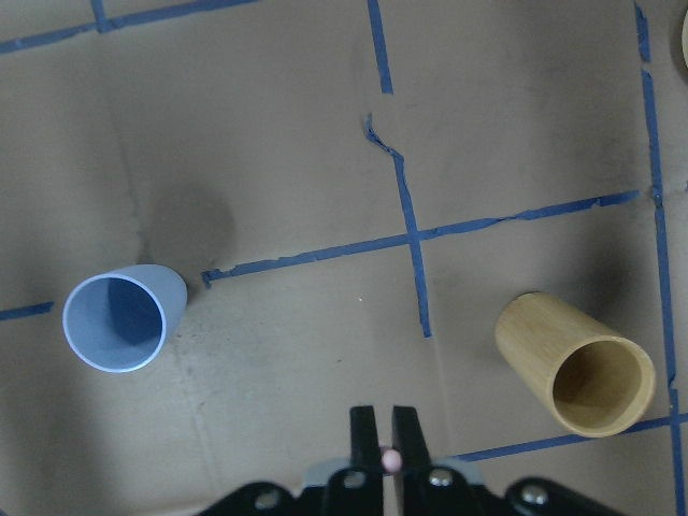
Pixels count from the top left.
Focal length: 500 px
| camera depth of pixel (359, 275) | 48cm |
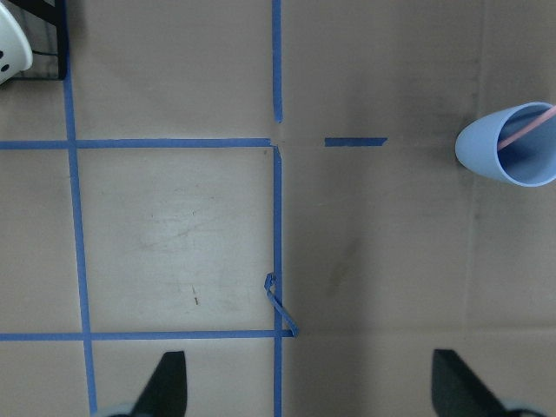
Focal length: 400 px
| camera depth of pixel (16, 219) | 48cm |
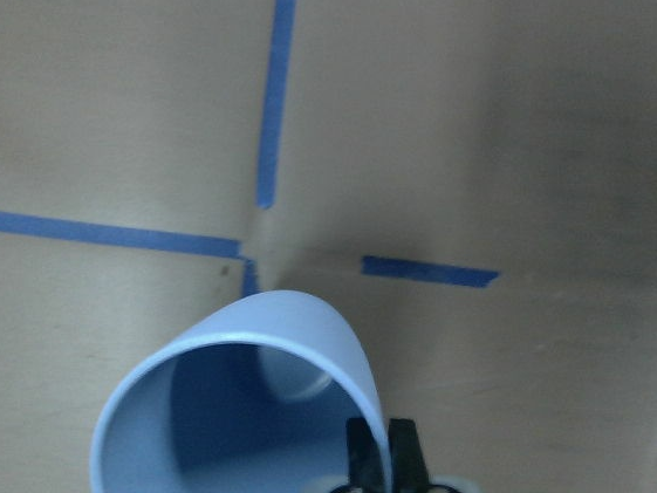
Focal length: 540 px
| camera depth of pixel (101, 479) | 15cm |
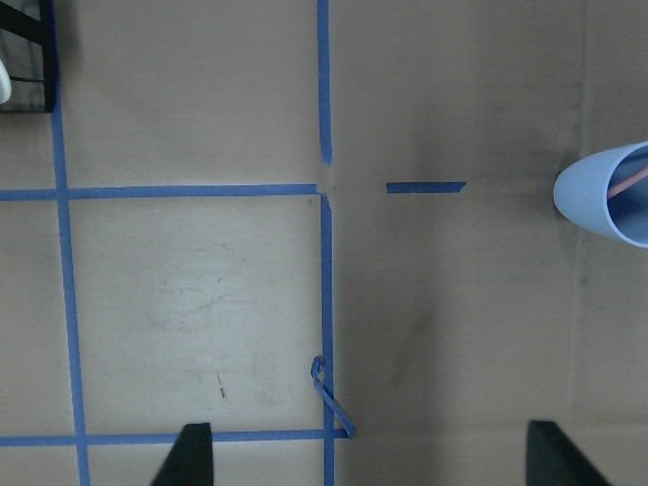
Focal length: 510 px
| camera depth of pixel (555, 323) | 49cm |
